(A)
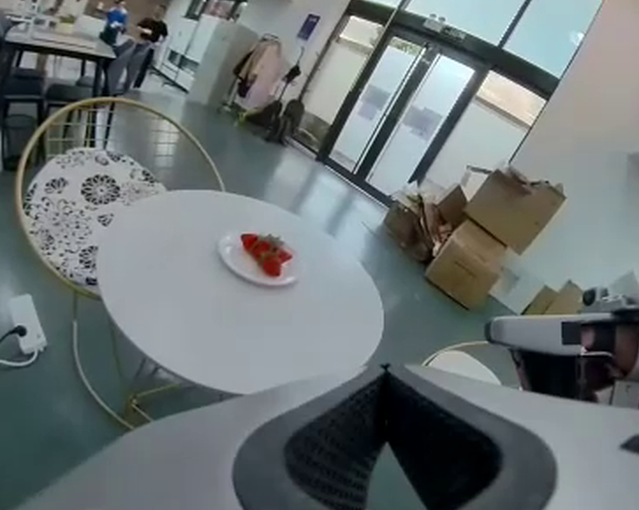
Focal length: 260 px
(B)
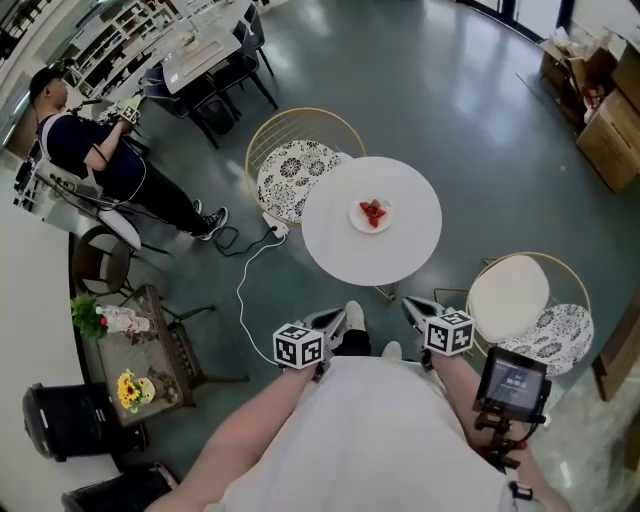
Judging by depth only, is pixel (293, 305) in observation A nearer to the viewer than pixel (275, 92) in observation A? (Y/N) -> Y.
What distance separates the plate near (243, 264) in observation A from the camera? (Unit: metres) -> 0.45 m.
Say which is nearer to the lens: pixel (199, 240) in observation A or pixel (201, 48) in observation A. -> Pixel (199, 240) in observation A.
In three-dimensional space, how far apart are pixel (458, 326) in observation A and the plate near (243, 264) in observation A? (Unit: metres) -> 2.01 m.
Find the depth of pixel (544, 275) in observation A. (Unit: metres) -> 2.45 m.
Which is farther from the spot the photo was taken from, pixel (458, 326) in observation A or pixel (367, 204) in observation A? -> Pixel (367, 204) in observation A.
